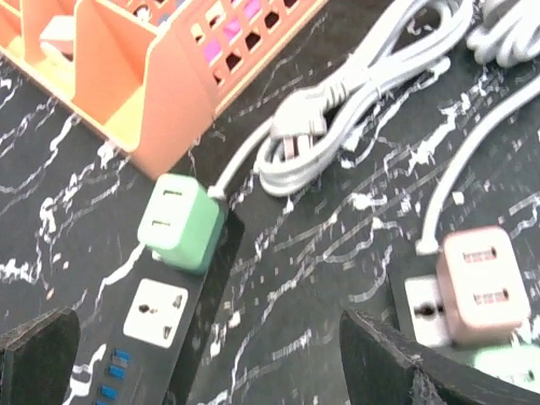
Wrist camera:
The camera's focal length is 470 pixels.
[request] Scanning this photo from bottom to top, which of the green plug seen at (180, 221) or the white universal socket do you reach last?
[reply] the green plug
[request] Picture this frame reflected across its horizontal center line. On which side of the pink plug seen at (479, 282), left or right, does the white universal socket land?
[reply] left
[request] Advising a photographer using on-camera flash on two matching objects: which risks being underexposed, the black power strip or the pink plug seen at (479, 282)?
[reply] the black power strip
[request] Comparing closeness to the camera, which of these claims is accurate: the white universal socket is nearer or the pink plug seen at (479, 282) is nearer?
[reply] the pink plug is nearer
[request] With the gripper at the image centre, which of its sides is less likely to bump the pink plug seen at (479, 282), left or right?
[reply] left
